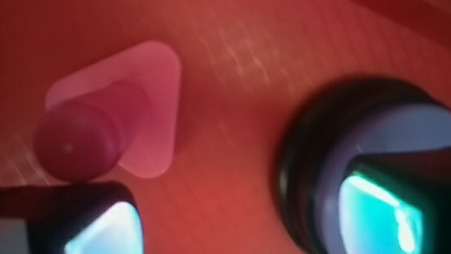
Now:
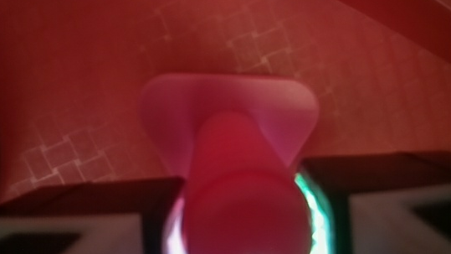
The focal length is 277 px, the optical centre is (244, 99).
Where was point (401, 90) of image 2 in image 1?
[299, 17]
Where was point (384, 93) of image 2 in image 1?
[285, 20]
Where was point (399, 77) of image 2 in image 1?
[296, 6]
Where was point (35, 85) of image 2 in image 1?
[10, 32]
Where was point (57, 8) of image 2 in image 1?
out of view
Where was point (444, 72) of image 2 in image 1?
[335, 1]
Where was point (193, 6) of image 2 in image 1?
out of view
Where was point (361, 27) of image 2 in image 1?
out of view
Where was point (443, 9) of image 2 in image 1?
out of view
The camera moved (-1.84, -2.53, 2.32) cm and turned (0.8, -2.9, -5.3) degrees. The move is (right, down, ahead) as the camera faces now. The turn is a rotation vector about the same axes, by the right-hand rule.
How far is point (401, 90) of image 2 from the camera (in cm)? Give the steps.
In image 1: (299, 17)
Lens distortion: small
Without the rotation = (299, 17) rotated by (-0.8, 2.9, 5.3) degrees = (321, 26)
Shift in x = 321 - 401 = -80 px
Pixels from centre = 321 - 244 = 77 px
Depth = (focal length * move right - pixels from centre * move ahead) / shift = (277 * (-1.84) - 77 * 2.32) / (-80) = (-509.68 - 178.64) / (-80) = -688.32 / (-80) = 8.6 cm
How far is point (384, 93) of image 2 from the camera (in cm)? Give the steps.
In image 1: (285, 20)
Lens distortion: small
Without the rotation = (285, 20) rotated by (-0.8, 2.9, 5.3) degrees = (306, 28)
Shift in x = 306 - 384 = -78 px
Pixels from centre = 306 - 244 = 62 px
Depth = (focal length * move right - pixels from centre * move ahead) / shift = (277 * (-1.84) - 62 * 2.32) / (-78) = (-509.68 - 143.84) / (-78) = -653.52 / (-78) = 8.4 cm
